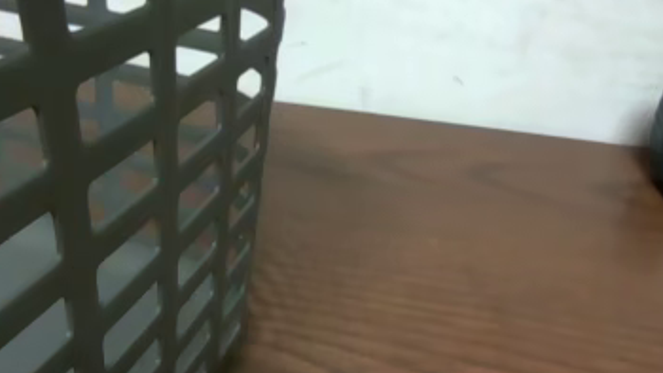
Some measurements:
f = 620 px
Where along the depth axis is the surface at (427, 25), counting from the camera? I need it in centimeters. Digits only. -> 57.7
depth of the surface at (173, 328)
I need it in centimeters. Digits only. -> 21.2
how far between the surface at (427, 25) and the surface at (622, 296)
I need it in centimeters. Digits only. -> 30.8
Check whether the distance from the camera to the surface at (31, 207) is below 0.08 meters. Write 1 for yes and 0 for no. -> 0
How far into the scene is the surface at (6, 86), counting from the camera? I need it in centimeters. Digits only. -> 11.1
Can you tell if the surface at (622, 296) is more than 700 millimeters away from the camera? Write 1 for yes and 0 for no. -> 0
